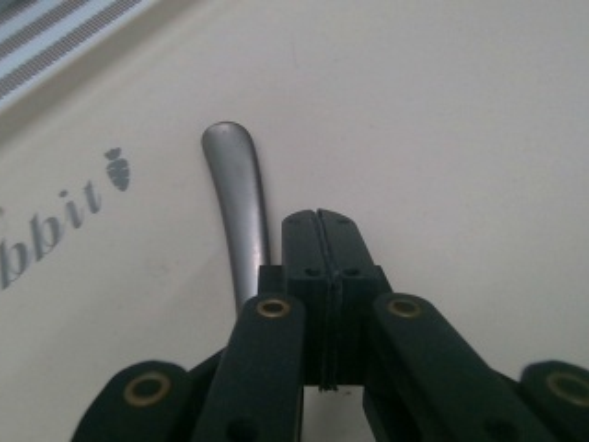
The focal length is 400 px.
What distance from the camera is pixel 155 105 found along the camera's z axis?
0.158m

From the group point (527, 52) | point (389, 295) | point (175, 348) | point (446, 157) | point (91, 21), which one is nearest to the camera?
point (389, 295)

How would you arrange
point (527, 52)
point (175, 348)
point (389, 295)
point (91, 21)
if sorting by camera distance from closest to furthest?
point (389, 295), point (175, 348), point (527, 52), point (91, 21)

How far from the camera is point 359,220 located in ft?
0.435

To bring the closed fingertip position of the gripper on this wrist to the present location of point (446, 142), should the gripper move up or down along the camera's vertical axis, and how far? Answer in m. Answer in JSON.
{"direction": "up", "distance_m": 0.035}

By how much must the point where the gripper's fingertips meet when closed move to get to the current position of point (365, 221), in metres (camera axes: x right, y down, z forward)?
(0.019, -0.007, 0.018)

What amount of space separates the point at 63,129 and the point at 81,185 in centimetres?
2.9

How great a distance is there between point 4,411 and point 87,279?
0.140ft

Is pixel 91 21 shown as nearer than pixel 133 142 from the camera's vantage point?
No

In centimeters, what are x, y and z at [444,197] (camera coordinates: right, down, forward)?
(4.9, -0.8, 13.5)

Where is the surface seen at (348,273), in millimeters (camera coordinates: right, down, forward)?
(11, 10, 80)

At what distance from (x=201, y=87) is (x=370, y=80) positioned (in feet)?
0.223

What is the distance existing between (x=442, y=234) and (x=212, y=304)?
7.5 cm

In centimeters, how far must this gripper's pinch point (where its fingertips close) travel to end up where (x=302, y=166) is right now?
3.9

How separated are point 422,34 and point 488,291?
0.363 feet

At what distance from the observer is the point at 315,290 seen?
0.254ft

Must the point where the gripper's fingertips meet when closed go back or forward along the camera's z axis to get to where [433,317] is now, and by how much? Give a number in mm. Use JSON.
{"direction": "back", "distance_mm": 44}

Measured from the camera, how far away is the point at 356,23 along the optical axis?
0.570 feet

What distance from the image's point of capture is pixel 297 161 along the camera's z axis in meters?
0.144

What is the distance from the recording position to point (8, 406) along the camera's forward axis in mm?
111

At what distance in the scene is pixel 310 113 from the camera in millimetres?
153

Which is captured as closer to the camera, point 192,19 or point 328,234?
point 328,234

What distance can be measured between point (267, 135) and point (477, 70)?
0.086 meters

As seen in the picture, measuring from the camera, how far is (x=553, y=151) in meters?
0.141

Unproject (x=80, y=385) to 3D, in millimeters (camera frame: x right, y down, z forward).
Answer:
(-62, 48, 112)

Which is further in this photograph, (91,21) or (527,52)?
(91,21)

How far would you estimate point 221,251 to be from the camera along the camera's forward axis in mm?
129
